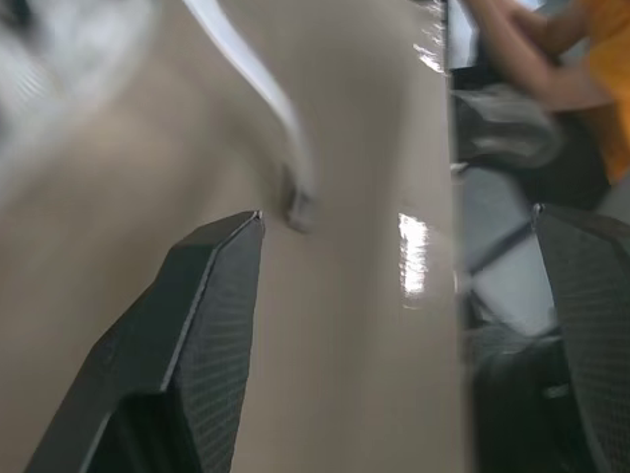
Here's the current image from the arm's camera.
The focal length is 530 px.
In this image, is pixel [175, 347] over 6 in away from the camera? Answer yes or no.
no

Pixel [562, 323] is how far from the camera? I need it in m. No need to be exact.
The camera is 0.09 m from pixel [562, 323].

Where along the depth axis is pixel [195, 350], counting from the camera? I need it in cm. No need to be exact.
The camera is 7 cm from pixel [195, 350].

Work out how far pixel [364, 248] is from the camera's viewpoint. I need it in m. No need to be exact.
Roughly 0.21 m from the viewpoint.

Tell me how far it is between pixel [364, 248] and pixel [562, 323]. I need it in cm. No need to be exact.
Roughly 12 cm in a straight line.

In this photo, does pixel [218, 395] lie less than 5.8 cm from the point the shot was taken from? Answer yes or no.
no

